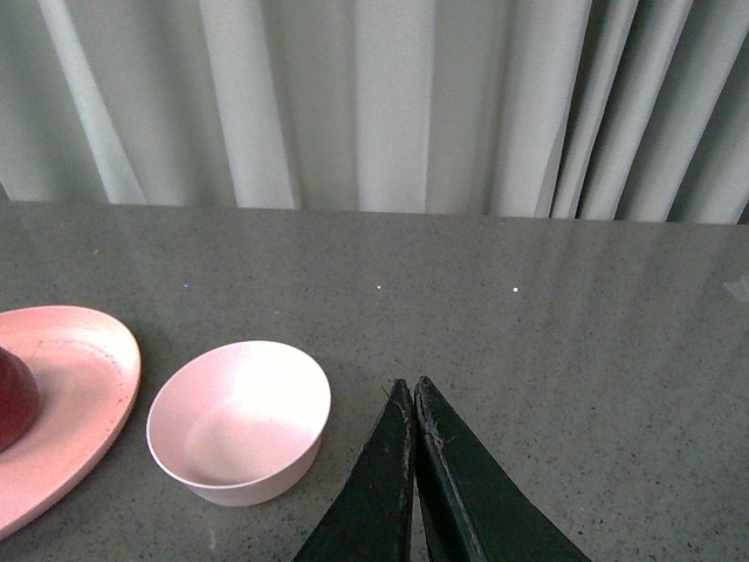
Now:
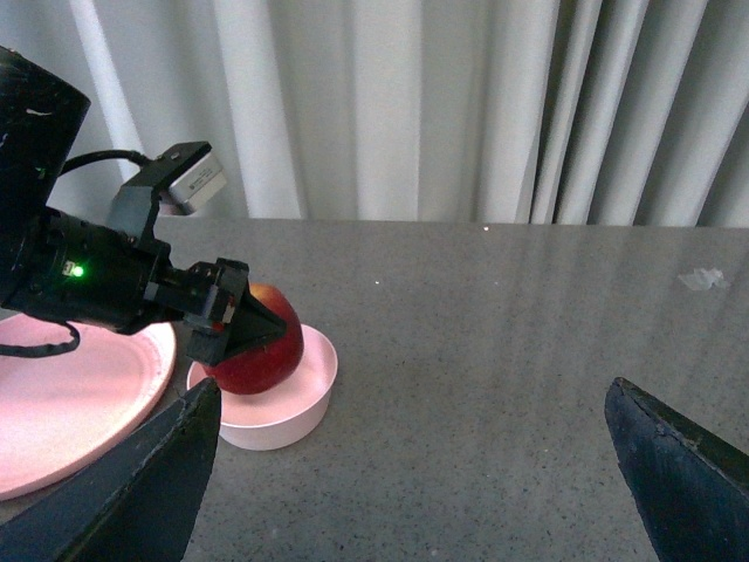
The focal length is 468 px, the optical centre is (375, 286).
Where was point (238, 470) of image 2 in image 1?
[209, 530]
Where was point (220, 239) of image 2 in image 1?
[203, 232]
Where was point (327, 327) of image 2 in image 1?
[321, 342]
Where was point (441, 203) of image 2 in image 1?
[452, 194]
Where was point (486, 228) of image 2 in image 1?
[502, 223]
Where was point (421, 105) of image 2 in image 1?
[433, 83]
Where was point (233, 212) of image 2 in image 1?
[220, 201]
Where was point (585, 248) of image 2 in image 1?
[614, 249]
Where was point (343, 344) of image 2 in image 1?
[339, 365]
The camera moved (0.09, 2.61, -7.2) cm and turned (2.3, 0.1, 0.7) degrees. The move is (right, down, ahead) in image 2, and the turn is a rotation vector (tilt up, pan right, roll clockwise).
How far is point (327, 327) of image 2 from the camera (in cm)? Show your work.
Same point in image 1: (321, 342)
Lens distortion: small
With the camera's turn undone = (321, 342) rotated by (-2.3, -0.1, -0.7) degrees = (321, 362)
Parallax in y = 362 - 327 = 35 px
Pixels from centre = 362 - 286 = 76 px
Depth = (focal length * move down - pixels from centre * move ahead) / parallax = (468 * 2.61 - 76 * (-7.2)) / 35 = (1221.48 - (-547.2)) / 35 = 1768.68 / 35 = 50.5 cm
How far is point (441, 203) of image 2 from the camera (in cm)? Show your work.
Same point in image 1: (452, 194)
Lens distortion: small
With the camera's turn undone = (452, 194) rotated by (-2.3, -0.1, -0.7) degrees = (450, 212)
Parallax in x = 450 - 441 = 9 px, too small to triangulate
Depth by eye ~ 71.3 cm
